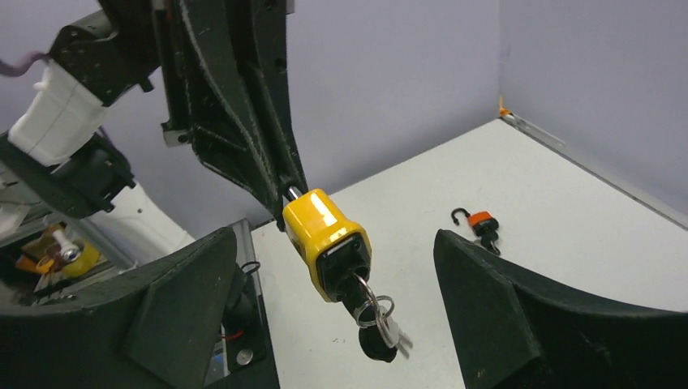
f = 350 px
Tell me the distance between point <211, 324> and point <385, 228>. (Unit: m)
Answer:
Estimated: 0.647 m.
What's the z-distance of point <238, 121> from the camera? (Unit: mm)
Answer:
Close to 184 mm.
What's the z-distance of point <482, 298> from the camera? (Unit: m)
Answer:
I'd say 0.100 m.
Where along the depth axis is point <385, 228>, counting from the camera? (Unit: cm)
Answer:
75.2 cm.
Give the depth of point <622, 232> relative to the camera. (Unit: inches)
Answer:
23.4 in, roughly.
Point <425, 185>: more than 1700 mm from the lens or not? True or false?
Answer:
False
